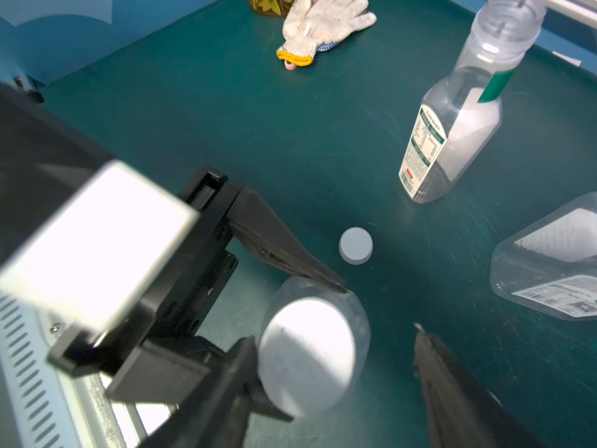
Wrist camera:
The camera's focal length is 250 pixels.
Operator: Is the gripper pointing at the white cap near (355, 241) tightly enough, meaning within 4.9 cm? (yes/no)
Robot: no
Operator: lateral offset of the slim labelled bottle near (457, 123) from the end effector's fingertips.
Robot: 11 cm to the right
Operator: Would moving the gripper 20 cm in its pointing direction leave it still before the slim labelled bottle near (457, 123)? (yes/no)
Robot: no
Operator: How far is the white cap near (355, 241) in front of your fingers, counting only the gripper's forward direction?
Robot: about 19 cm
